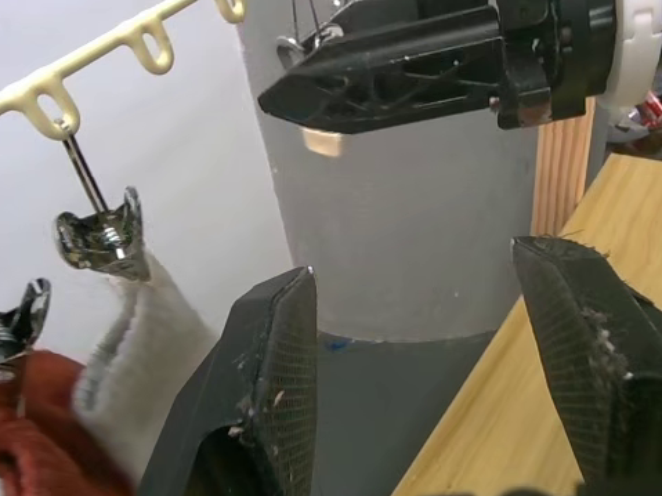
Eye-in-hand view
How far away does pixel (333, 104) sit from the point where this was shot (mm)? The camera is 162 millimetres from pixel (333, 104).
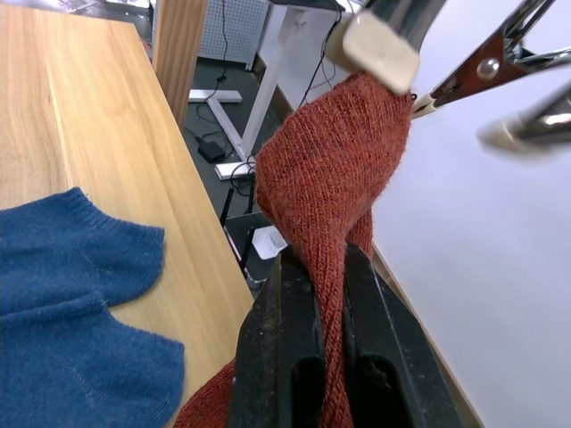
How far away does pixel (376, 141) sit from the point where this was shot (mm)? The camera is 88 millimetres from pixel (376, 141).
